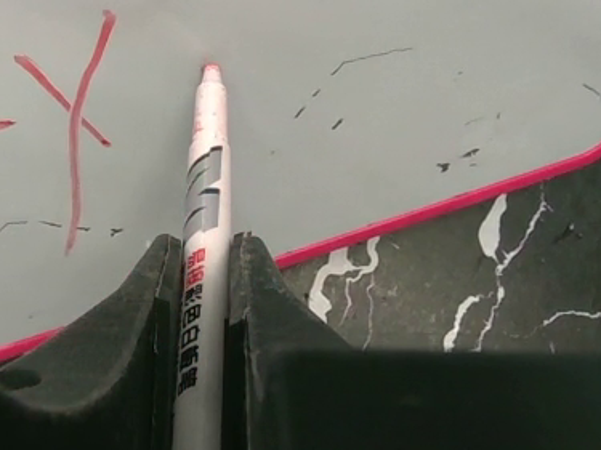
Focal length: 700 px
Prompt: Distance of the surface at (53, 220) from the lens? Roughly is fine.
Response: roughly 20 centimeters

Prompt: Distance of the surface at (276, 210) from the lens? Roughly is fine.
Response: roughly 22 centimeters

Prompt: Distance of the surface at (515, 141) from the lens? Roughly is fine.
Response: roughly 23 centimeters

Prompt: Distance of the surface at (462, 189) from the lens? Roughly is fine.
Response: roughly 24 centimeters

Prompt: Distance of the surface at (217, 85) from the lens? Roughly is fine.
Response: roughly 17 centimeters

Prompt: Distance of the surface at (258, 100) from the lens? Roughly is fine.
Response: roughly 19 centimeters

